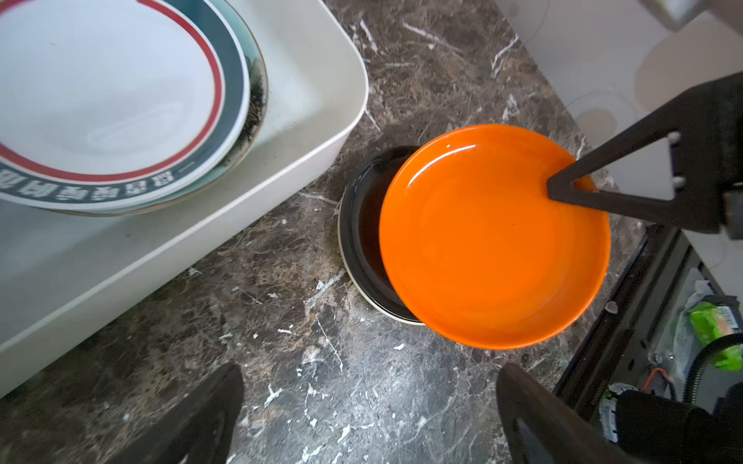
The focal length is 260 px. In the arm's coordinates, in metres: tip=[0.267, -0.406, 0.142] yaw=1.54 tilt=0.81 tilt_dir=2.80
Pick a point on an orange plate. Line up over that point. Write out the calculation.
Orange plate: pixel (496, 256)
Where the gripper would land: (317, 346)
Error right in the image ≈ 0.119 m
Error up in the image ≈ 0.061 m
Image right, in the arm's axes = (cos(yaw), sin(yaw)) = (cos(1.54), sin(1.54)) = (0.031, 1.000)
Image up, in the arm's axes = (-sin(yaw), cos(yaw)) = (-1.000, 0.031)
Move = error right · image right + error up · image up = 0.119 · (0.031, 1.000) + 0.061 · (-1.000, 0.031) = (-0.057, 0.121) m
Target = tip + move = (0.267, -0.406) + (-0.057, 0.121) = (0.210, -0.285) m
Length of the move = √((-0.057)² + 0.121²) = 0.134 m
Lined up before the move (within 0.02 m)? 0.134 ≥ 0.02, so no
